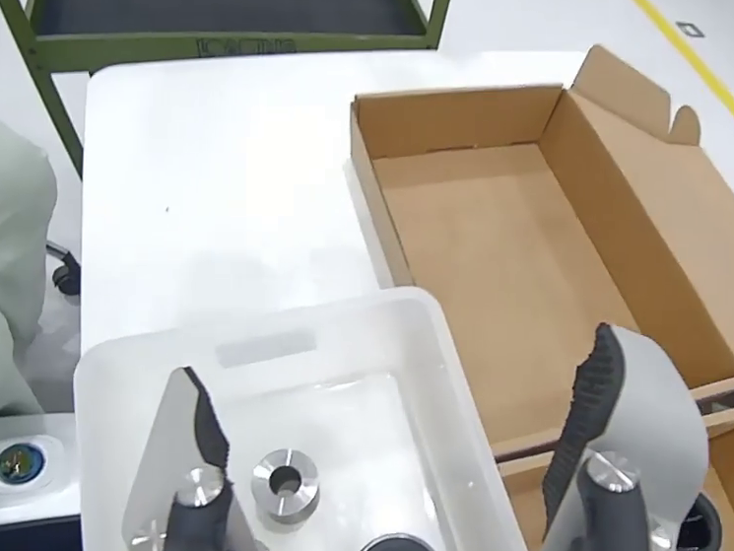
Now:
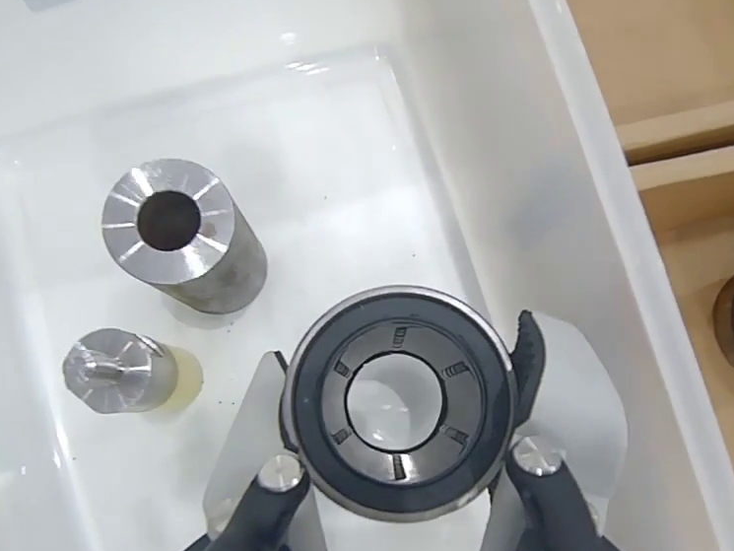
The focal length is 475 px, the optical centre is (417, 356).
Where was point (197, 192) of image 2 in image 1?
[301, 466]
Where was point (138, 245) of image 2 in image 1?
[268, 492]
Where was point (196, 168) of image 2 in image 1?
[301, 453]
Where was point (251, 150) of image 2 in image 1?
[316, 427]
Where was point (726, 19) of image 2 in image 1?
[587, 346]
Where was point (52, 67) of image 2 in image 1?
[218, 386]
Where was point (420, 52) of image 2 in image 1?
[413, 381]
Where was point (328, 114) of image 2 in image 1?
[360, 407]
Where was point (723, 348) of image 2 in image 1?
hidden
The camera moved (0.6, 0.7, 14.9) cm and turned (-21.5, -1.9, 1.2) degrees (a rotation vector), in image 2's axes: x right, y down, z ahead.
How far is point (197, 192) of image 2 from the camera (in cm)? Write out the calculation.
Match in image 1: (301, 466)
Lens distortion: small
Without the rotation = (301, 466) rotated by (21.5, 1.9, -1.2) degrees = (320, 287)
Shift in x = 320 − 197 = 123 px
Pixels from centre = 320 − 417 = -97 px
Depth = (focal length × move right − pixels from centre × move ahead) / shift = (475 × 0.6 − (-97) × 14.9) / 123 = (285 − (-1445.3)) / 123 = 1730.3 / 123 = 14.1 cm
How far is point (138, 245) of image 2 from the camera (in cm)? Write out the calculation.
Match in image 1: (268, 492)
Lens distortion: small
Without the rotation = (268, 492) rotated by (21.5, 1.9, -1.2) degrees = (291, 312)
Shift in x = 291 − 138 = 153 px
Pixels from centre = 291 − 417 = -126 px
Depth = (focal length × move right − pixels from centre × move ahead) / shift = (475 × 0.6 − (-126) × 14.9) / 153 = (285 − (-1877.4)) / 153 = 2162.4 / 153 = 14.1 cm
